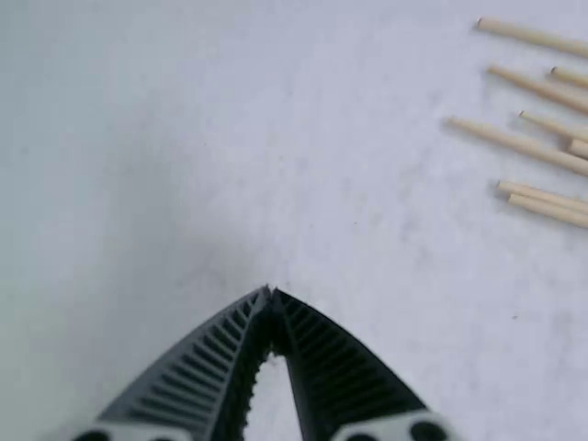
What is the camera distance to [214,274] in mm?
177

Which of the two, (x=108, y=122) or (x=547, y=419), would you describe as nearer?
(x=547, y=419)

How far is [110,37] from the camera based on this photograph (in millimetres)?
210

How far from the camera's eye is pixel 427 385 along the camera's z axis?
0.514ft

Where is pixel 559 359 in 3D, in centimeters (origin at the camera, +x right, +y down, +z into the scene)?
(10.0, 5.3, 15.3)

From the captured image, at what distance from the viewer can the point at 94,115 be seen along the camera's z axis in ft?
0.662

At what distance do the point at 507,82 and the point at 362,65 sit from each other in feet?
0.199

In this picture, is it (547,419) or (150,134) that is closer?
(547,419)

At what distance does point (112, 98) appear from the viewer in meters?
0.202

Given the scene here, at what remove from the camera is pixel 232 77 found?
195 mm

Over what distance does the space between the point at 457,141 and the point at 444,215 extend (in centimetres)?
3.2

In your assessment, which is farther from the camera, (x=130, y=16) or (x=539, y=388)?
(x=130, y=16)

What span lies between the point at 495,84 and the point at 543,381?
0.386 feet

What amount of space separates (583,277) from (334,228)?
94 millimetres

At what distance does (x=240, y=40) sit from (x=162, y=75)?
0.041 metres

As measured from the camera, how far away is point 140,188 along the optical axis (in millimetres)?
190

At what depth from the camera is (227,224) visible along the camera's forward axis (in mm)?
181

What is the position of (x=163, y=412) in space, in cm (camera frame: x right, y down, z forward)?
(-2.4, 3.8, 8.1)

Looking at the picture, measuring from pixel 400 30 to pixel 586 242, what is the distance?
115mm

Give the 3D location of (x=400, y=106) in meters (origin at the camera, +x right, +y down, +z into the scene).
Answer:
(0.050, -0.047, 0.180)

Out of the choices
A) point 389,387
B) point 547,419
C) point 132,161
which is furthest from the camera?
point 132,161

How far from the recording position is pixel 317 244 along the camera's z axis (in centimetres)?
17.3

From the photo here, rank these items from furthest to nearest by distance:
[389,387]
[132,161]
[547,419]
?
[132,161] → [547,419] → [389,387]
